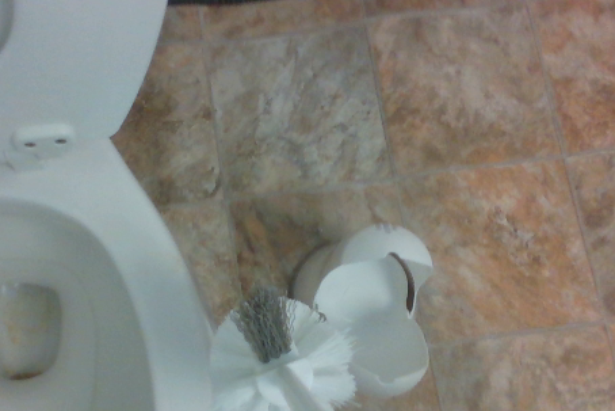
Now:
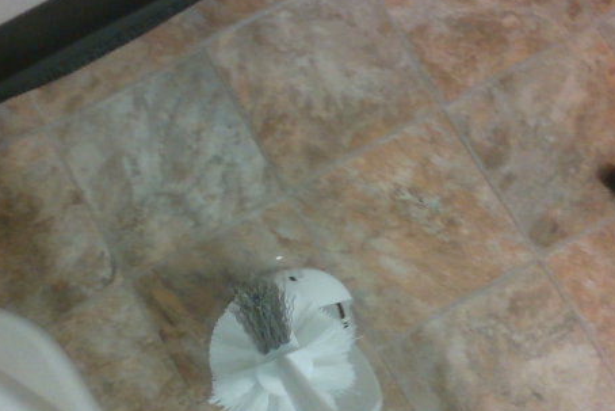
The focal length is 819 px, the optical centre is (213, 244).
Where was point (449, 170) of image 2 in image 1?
[550, 213]
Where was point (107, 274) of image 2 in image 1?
[210, 188]
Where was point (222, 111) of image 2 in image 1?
[363, 87]
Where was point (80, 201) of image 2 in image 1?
[209, 117]
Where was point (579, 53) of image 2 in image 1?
out of view
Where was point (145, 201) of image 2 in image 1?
[266, 139]
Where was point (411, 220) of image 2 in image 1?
[500, 244]
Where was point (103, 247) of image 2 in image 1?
[215, 164]
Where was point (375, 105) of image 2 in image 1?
[503, 132]
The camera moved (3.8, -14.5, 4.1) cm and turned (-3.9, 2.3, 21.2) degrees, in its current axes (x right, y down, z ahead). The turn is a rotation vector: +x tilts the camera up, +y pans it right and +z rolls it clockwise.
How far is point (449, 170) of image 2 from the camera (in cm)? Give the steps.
In image 1: (550, 213)
Lens distortion: small
Corrected for the turn = (550, 213) rotated by (3.9, -2.3, -21.2) degrees = (472, 46)
Shift in y = 46 - 170 = -124 px
Pixels from centre = 46 - 244 = -198 px
Depth = (focal length * move down - pixels from centre * move ahead) / shift = (819 * (-14.5) - (-198) * 4.1) / (-124) = (-11875.5 - (-811.8)) / (-124) = -11063.7 / (-124) = 89.2 cm
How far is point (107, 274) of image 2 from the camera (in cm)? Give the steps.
In image 1: (210, 188)
Lens distortion: small
Corrected for the turn = (210, 188) rotated by (3.9, -2.3, -21.2) degrees = (147, 144)
Shift in y = 144 - 274 = -130 px
Pixels from centre = 144 - 244 = -100 px
Depth = (focal length * move down - pixels from centre * move ahead) / shift = (819 * (-14.5) - (-100) * 4.1) / (-130) = (-11875.5 - (-410)) / (-130) = -11465.5 / (-130) = 88.2 cm
